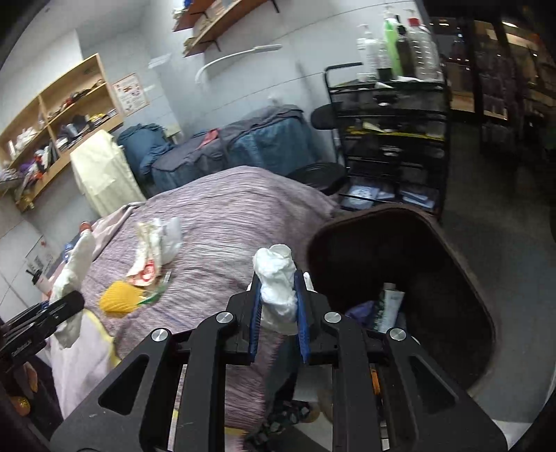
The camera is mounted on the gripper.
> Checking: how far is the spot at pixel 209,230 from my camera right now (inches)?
About 12.0 inches.
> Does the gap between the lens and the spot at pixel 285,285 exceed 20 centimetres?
no
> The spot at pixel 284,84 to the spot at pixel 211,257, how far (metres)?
Approximately 1.278 metres.
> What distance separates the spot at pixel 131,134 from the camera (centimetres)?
The camera is 203.1 centimetres from the spot at pixel 131,134.
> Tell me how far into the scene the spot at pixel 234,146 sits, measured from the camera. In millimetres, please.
Roughly 874 millimetres from the viewpoint.
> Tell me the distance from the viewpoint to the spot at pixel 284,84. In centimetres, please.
About 114.0 centimetres.
